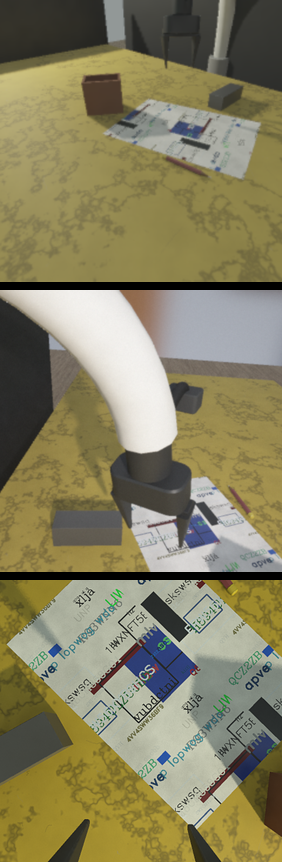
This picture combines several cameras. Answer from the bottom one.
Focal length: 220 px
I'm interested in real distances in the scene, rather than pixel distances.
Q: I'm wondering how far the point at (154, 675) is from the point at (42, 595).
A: 15.7 centimeters
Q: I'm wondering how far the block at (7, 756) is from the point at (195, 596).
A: 26.3 centimeters
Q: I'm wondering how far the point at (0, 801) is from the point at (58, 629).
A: 20.2 centimeters
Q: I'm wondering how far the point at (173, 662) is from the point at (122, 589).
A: 10.2 centimeters
